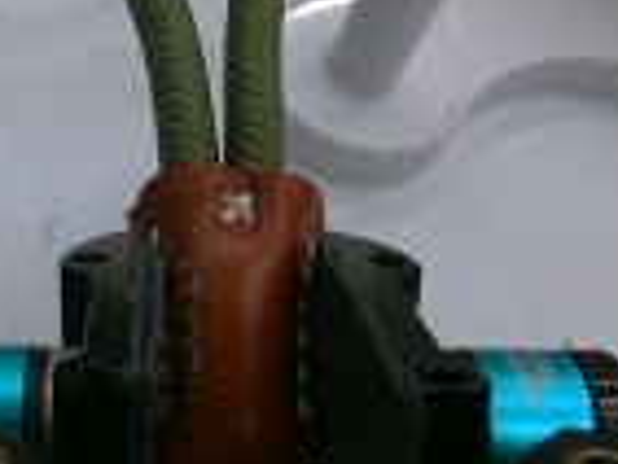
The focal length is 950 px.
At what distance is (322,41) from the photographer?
268 millimetres

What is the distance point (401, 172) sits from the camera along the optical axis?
0.26m

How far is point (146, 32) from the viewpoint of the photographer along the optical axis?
11.0 centimetres

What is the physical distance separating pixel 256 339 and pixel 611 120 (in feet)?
0.74

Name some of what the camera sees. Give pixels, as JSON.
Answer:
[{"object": "keyring", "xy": [221, 352]}]

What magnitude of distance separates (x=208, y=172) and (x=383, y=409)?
0.03 metres

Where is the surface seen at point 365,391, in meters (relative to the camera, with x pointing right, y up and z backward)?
(0.005, -0.014, -0.085)

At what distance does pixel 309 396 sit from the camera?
0.321 ft

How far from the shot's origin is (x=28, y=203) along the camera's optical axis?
0.24 metres

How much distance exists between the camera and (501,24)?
28.8 cm

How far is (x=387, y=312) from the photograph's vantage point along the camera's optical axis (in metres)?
0.09

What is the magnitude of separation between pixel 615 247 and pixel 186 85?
19.5cm

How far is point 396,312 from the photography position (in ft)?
0.29

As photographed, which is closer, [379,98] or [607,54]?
[379,98]

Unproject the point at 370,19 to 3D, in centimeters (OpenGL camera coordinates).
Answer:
(1.4, 5.2, -24.3)

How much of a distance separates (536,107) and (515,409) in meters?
0.22
